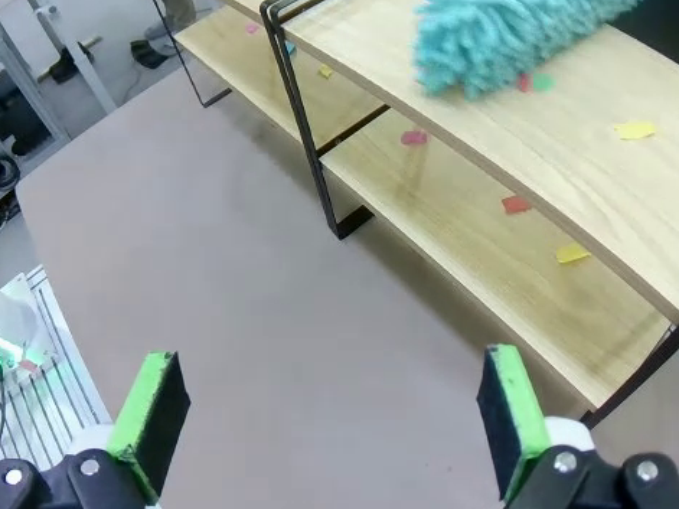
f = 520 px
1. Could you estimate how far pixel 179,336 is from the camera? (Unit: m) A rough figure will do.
Roughly 0.67 m.
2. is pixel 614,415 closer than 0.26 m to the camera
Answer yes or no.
No.
